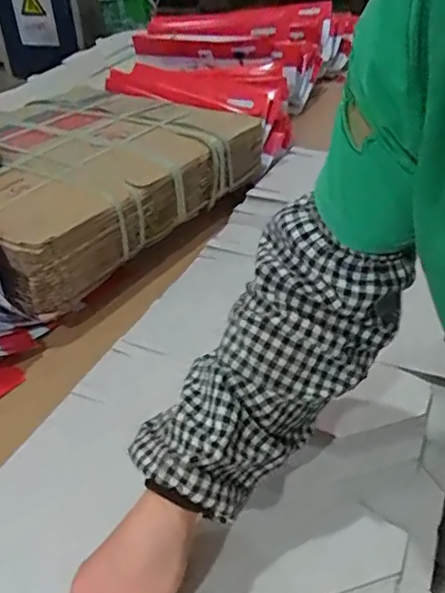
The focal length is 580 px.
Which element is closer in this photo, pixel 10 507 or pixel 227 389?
pixel 227 389

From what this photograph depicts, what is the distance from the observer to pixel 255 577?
420 mm

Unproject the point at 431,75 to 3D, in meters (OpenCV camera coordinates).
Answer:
(0.092, -0.098, 0.262)

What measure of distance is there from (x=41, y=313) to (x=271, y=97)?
2.039 feet

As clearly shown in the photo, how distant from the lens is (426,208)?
0.980 feet

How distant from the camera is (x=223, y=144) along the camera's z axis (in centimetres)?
87.8

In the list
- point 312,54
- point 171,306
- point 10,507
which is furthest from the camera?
point 312,54

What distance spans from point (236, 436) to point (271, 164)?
0.74 metres

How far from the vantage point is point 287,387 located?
0.41 meters

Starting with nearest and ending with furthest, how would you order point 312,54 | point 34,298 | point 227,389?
point 227,389, point 34,298, point 312,54

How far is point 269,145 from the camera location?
3.394 ft

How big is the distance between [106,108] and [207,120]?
0.619ft

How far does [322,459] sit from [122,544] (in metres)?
0.20

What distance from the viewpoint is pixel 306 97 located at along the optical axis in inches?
51.07

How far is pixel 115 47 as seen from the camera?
5.647 feet

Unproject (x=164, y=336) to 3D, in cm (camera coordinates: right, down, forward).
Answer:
(-7.0, 4.8, 70.1)

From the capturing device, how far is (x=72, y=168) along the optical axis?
770 millimetres

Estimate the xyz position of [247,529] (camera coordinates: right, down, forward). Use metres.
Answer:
(0.019, 0.178, 0.446)

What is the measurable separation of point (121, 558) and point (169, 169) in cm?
54.7

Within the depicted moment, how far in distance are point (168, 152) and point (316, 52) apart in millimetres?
675

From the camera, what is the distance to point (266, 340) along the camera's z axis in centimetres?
40.7

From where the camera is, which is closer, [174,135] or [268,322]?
[268,322]

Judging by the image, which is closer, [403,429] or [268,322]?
[268,322]
